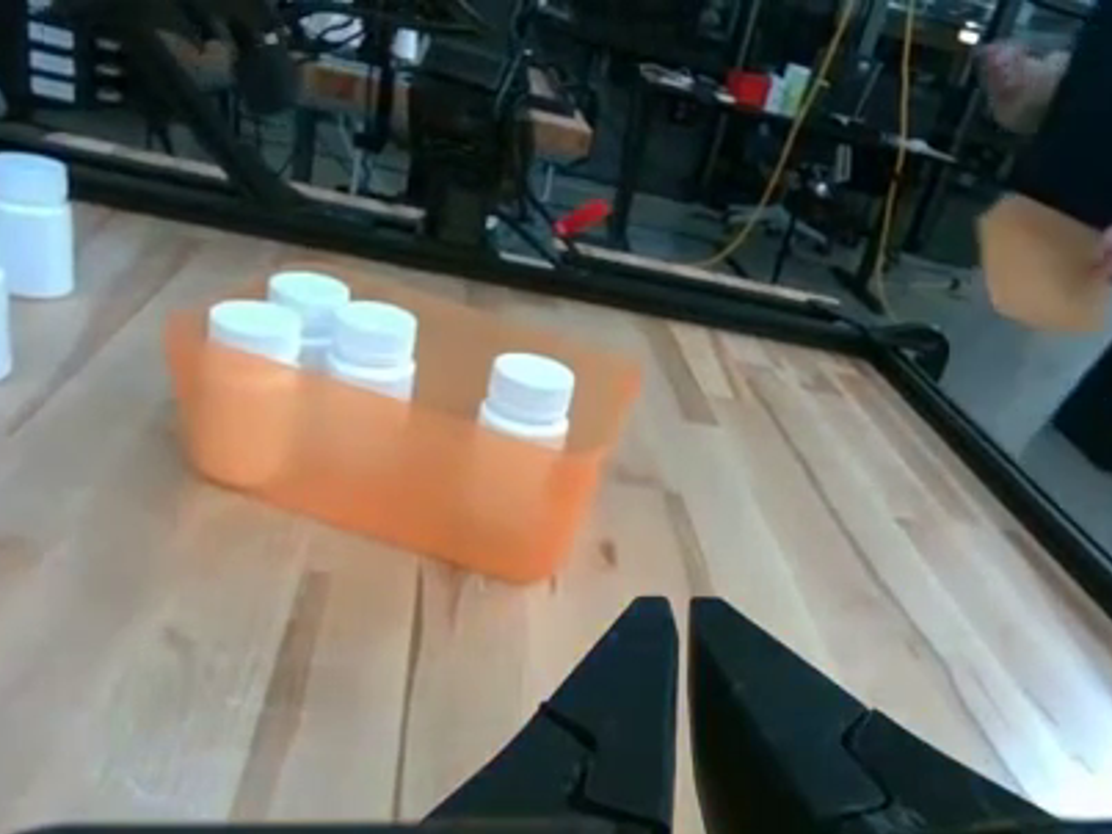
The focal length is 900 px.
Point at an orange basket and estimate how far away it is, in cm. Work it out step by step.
Position in the image: (382, 465)
Endpoints: (165, 339), (596, 479)
Apparent size = sqrt((596 - 165)^2 + (479 - 339)^2) = 453 px
Physical size ≈ 17.9 cm
Distance from the camera = focal length * physical size / apparent size = 900 * 17.9 / 453 = 35.6 cm
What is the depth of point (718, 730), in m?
0.09
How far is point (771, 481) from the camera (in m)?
0.52
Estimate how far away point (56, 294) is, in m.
0.50
